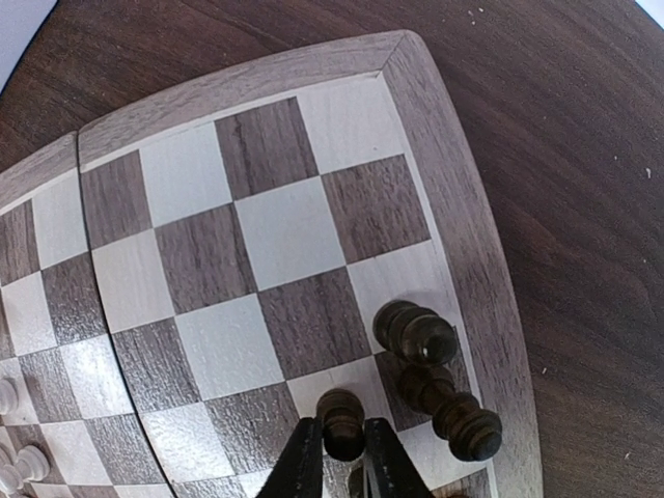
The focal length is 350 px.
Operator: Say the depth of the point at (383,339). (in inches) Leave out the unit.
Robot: 4.1
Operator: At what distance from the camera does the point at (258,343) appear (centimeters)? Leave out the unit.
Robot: 10.9
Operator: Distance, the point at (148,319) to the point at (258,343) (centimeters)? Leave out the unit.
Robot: 4.0
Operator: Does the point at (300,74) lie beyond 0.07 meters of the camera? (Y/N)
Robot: Y
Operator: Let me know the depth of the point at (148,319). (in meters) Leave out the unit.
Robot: 0.107
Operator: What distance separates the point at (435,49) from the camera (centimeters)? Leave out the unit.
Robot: 14.6
